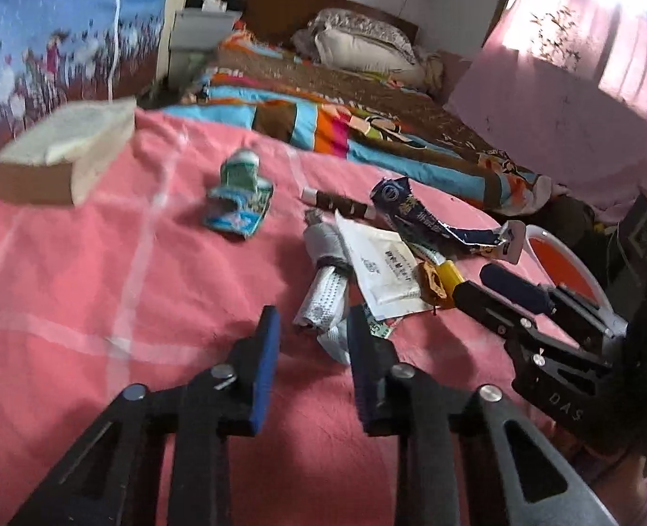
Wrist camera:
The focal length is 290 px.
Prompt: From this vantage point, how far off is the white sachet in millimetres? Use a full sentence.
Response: The distance between the lens and the white sachet is 162 millimeters.

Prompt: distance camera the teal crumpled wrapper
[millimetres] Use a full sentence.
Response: The depth of the teal crumpled wrapper is 151 millimeters.

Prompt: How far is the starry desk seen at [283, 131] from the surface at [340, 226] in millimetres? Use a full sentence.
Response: I can't see the starry desk here.

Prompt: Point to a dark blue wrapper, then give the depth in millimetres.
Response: [431, 226], 201 millimeters

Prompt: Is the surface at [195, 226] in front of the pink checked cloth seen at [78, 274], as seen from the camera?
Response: No

